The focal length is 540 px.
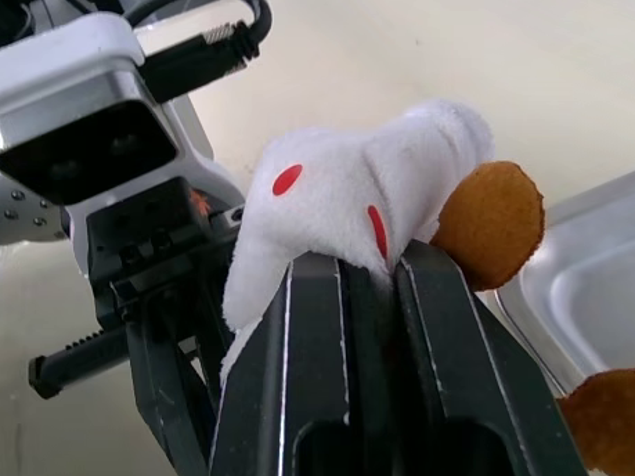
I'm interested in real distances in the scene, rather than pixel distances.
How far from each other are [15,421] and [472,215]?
260 millimetres

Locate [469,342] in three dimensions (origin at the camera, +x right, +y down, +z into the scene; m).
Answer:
(0.019, 0.013, 0.068)

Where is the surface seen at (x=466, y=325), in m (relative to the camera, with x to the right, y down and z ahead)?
(0.019, 0.011, 0.070)

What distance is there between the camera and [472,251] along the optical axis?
8.9 centimetres

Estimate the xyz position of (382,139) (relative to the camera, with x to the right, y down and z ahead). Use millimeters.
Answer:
(12, -18, 97)

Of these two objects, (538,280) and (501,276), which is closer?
(501,276)

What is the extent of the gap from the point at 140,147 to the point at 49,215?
115 mm

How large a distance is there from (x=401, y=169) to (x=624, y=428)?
5.3cm

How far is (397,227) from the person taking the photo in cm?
8.9

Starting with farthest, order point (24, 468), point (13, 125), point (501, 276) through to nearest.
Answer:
1. point (24, 468)
2. point (13, 125)
3. point (501, 276)

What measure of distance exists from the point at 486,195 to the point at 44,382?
0.519ft

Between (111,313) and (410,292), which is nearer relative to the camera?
(410,292)

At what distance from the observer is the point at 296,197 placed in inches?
3.50

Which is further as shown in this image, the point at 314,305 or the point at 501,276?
the point at 501,276

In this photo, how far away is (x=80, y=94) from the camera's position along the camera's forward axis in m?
0.131

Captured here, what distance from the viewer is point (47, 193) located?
0.481ft

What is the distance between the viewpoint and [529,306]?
230mm

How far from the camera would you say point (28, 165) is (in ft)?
0.438

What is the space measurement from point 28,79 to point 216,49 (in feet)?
0.167

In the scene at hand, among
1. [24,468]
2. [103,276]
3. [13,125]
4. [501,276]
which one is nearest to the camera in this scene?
[501,276]

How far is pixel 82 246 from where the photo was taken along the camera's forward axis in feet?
0.583

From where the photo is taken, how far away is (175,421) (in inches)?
5.40

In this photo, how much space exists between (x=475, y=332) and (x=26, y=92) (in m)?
0.119
